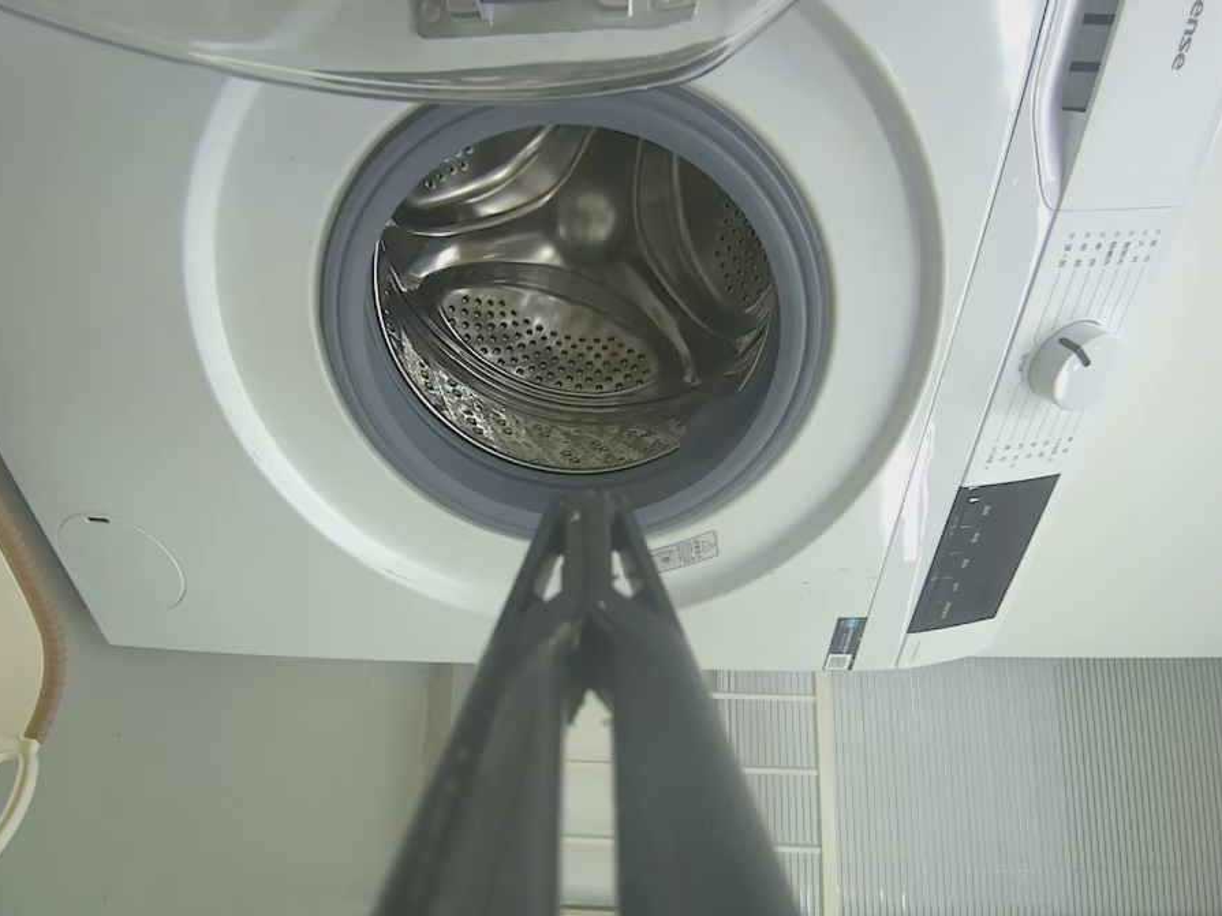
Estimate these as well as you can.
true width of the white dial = 2 inches
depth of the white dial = 17 inches
